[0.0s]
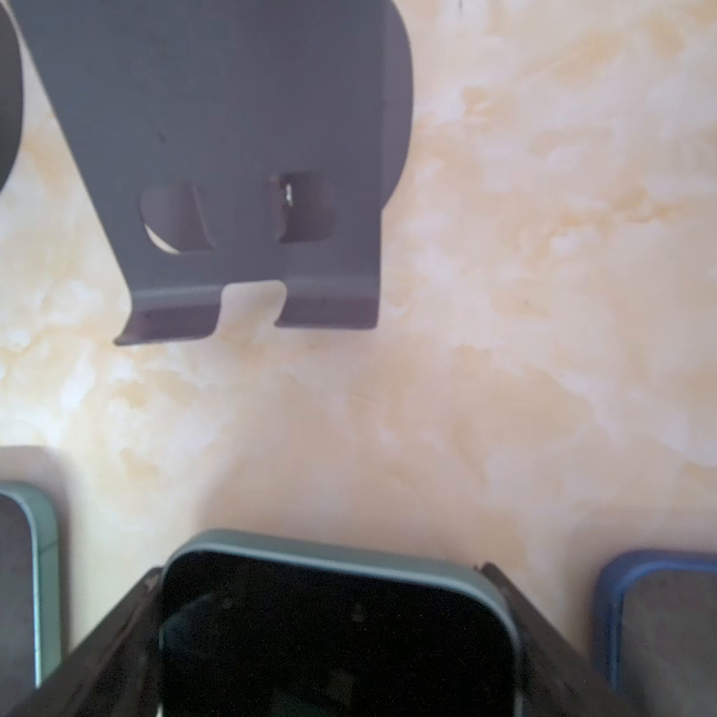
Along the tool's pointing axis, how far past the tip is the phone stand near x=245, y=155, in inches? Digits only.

0.9

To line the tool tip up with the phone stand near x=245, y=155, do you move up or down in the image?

up

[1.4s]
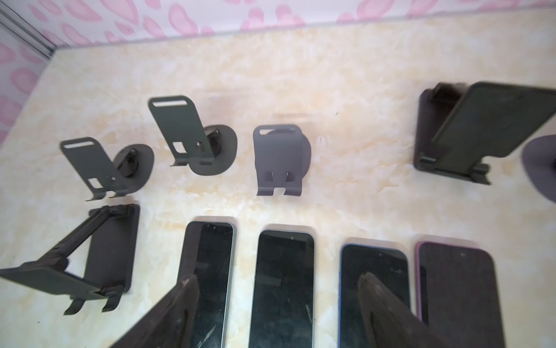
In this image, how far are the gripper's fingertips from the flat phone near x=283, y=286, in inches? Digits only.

6.1

